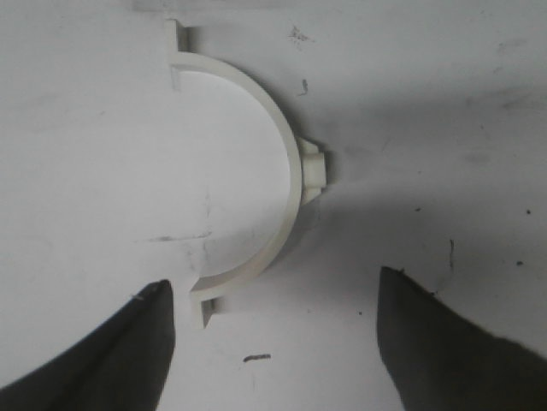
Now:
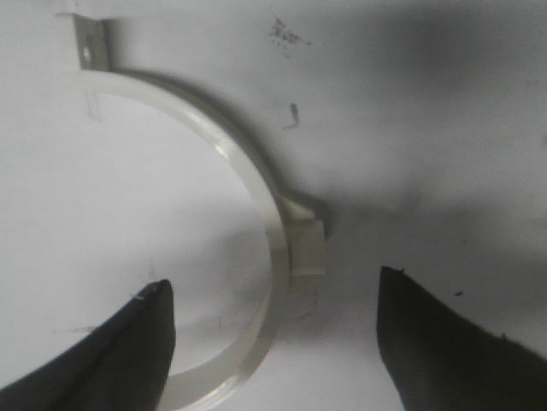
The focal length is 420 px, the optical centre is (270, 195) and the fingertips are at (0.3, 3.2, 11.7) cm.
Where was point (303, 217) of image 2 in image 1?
[311, 150]
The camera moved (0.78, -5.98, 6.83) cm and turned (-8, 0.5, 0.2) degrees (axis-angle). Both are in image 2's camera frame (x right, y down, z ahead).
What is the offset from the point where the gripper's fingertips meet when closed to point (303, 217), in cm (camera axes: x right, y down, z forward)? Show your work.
In image 1: (311, 150)
Lens distortion: small
With the camera's turn undone = (311, 150) rotated by (8, -0.5, -0.2) degrees = (308, 89)
Disparity in y = 89 − 217 = -128 px
Pixels from centre = 89 − 195 = -106 px
Depth = (focal length × move down − pixels from centre × move ahead) ÷ disparity = (420 × (-5.98) − (-106) × 6.83) ÷ (-128) = (-2511.6 − (-723.98)) ÷ (-128) = -1787.62 ÷ (-128) = 14.0 cm
Right of the camera = (x − centre x) × depth ÷ focal length = (303 − 270) × 14.0 ÷ 420 = 1.1 cm
Down from the camera = (y − centre y) × depth ÷ focal length = (217 − 195) × 14.0 ÷ 420 = 0.7 cm
Offset = (right, down, depth) − fingertips = (1.1, 0.7, 14.0) − (0.3, 3.2, 11.7) = (0.8, -2.5, 2.3) cm
If I closed now, would that point be between the fingertips? no
